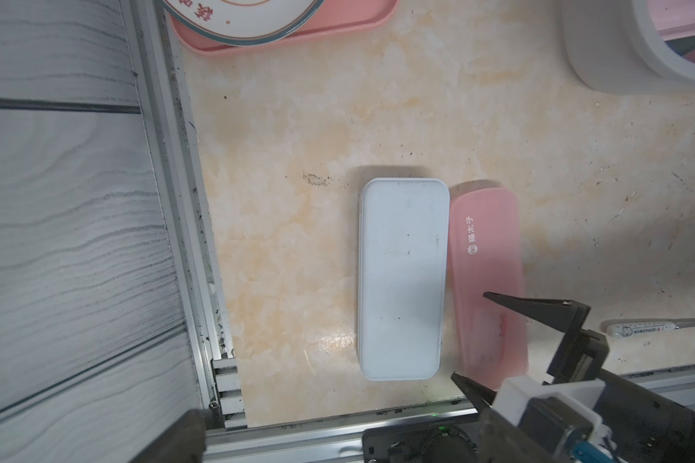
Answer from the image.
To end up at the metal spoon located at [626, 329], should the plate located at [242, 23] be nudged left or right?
Right
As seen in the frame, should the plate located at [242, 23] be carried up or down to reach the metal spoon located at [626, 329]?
Down
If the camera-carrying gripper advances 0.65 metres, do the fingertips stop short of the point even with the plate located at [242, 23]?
No
